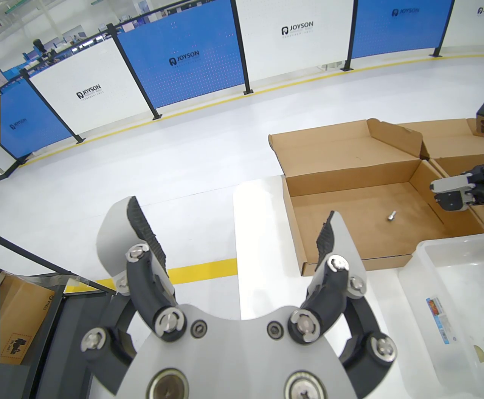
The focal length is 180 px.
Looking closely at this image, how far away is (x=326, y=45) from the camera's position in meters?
2.128

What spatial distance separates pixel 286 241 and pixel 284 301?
0.124 meters

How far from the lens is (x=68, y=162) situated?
241.2 centimetres

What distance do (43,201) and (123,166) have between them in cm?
101.1

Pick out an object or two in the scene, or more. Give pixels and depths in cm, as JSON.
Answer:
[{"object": "bolt", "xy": [391, 216], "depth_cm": 37.6}]

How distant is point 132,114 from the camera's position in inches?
102.22

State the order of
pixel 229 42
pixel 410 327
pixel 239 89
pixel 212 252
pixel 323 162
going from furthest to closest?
pixel 239 89 > pixel 229 42 > pixel 212 252 > pixel 323 162 > pixel 410 327

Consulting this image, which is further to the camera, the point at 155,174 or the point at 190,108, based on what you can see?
the point at 190,108

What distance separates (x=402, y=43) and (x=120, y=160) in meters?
3.913

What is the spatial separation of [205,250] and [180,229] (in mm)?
270

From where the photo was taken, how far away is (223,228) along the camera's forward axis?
4.038ft

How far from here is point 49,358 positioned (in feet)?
2.135

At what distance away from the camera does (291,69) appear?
7.639 ft

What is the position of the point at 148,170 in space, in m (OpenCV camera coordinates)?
(-0.870, -0.333, 1.822)

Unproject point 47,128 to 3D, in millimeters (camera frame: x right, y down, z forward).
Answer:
(-2923, -1180, 2619)

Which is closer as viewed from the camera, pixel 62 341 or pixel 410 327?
pixel 410 327

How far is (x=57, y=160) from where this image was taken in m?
2.539

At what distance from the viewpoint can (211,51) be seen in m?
2.114
